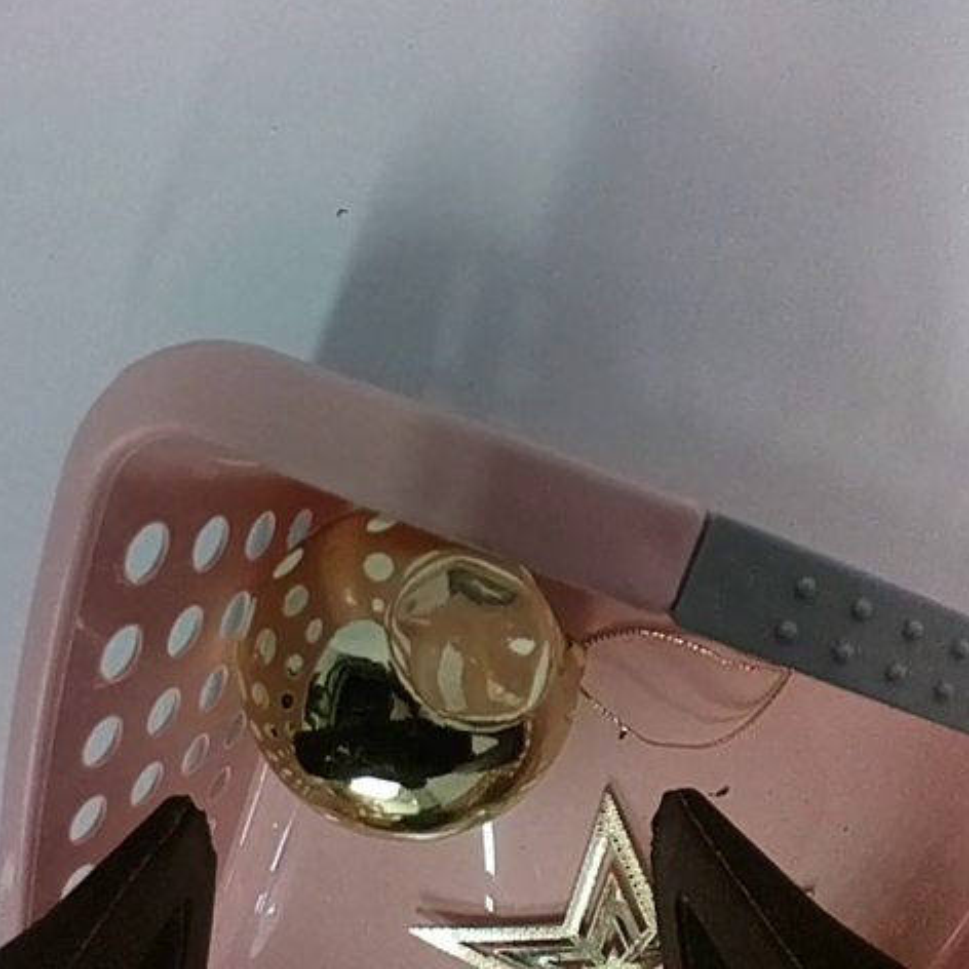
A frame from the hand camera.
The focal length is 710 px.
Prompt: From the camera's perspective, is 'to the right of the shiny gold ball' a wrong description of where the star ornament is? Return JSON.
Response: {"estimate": "no"}

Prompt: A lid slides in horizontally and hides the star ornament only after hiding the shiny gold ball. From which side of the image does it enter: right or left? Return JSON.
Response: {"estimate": "left"}

